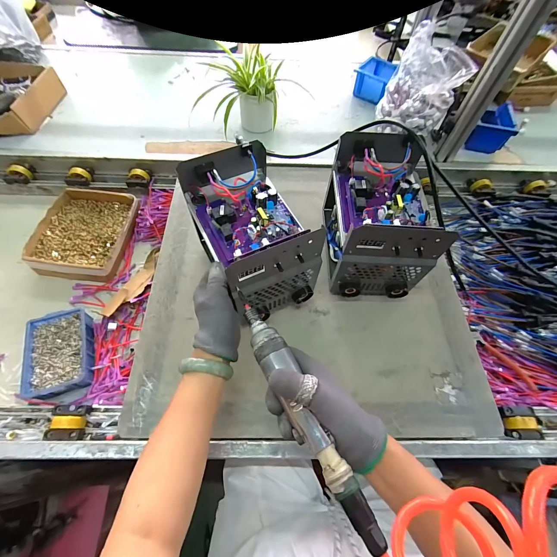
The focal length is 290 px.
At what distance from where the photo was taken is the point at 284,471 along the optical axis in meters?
0.508

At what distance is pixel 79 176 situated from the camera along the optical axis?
2.335 feet

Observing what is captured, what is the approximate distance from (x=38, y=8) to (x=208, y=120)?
3.723ft

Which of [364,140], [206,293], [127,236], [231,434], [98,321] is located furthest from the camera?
[127,236]

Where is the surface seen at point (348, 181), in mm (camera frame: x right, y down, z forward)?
(123, -170, 505)

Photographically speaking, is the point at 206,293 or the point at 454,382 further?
the point at 454,382

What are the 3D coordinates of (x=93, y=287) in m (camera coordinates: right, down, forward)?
(-0.402, 0.020, 0.625)

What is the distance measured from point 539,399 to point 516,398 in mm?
36

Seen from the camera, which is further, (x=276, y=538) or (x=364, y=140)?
(x=364, y=140)

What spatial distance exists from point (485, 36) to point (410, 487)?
1194 millimetres

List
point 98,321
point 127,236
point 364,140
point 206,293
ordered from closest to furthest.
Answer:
point 206,293, point 364,140, point 98,321, point 127,236

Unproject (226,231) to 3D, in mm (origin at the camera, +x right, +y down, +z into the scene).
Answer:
(-76, -70, 426)

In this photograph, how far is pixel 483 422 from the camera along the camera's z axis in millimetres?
457

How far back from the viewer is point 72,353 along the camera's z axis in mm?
528

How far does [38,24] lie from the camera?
1.083 meters

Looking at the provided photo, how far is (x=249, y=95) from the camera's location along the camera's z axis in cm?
69.3

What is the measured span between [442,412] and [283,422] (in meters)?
0.300

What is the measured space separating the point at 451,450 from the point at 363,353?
182 mm

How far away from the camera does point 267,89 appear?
71.1cm

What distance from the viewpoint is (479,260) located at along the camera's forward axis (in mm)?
654

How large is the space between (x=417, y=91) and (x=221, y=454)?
821mm

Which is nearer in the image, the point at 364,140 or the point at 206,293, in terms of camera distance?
the point at 206,293

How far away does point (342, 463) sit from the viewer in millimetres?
287
